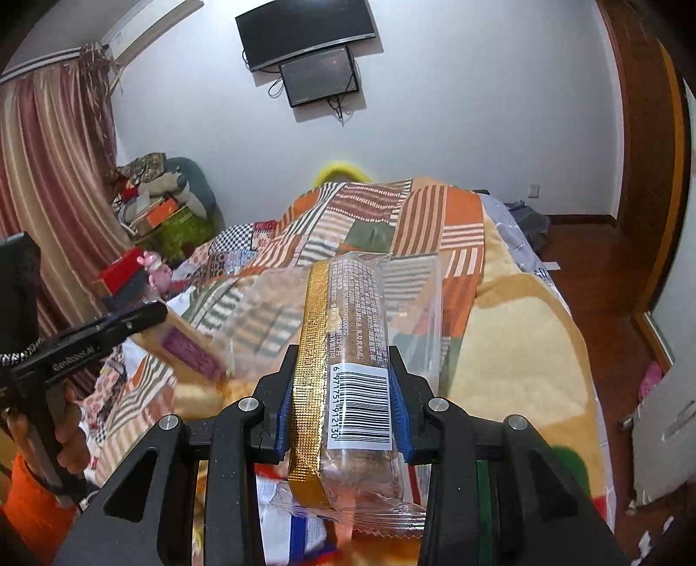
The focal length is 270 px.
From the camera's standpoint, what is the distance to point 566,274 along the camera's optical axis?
106.7 centimetres

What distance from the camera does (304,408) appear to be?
8.8 centimetres

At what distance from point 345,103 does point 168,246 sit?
1.344m

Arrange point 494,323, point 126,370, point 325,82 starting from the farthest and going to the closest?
point 325,82, point 126,370, point 494,323

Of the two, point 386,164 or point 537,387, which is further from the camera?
point 386,164

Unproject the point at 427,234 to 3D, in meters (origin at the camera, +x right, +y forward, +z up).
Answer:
(0.210, 0.612, 0.133)

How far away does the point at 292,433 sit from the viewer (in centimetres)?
8.2

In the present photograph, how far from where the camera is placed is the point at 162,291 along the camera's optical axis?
100.3cm

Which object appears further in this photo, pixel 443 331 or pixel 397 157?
pixel 397 157

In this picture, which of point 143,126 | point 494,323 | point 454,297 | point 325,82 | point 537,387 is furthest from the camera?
point 143,126

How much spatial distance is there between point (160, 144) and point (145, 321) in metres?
2.074

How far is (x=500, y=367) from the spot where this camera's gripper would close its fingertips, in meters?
0.208

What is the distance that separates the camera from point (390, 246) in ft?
2.087

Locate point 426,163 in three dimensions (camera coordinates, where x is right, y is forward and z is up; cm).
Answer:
(50.4, 140.0, 73.5)

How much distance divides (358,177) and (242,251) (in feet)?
2.719

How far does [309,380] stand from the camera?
0.313ft

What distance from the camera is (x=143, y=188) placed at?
1.412 meters

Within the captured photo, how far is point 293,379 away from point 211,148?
188.1cm

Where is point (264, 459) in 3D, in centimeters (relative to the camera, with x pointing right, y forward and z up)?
(-2.2, 6.5, -5.0)

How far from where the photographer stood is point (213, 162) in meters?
1.530

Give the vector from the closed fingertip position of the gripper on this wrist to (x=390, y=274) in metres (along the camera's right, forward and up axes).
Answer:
(0.061, 0.196, 0.054)

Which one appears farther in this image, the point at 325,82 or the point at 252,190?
the point at 252,190

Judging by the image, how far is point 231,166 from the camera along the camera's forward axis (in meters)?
1.545

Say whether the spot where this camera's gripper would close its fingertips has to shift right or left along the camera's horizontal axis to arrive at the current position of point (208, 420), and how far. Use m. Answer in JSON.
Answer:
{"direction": "left", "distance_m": 0.043}

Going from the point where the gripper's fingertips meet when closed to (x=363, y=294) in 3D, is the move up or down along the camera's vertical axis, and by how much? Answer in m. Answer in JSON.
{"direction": "up", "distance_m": 0.034}

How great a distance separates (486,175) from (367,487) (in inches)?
68.69

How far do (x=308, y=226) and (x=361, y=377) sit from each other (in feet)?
2.014
